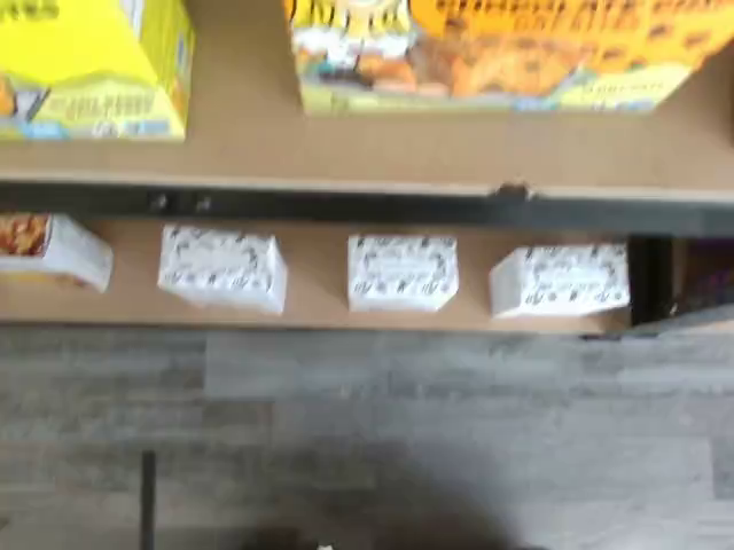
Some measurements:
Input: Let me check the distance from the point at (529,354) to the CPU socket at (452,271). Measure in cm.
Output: not in view
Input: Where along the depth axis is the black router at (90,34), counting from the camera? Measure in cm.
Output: no black router visible
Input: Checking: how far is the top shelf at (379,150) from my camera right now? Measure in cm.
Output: 30.3 cm
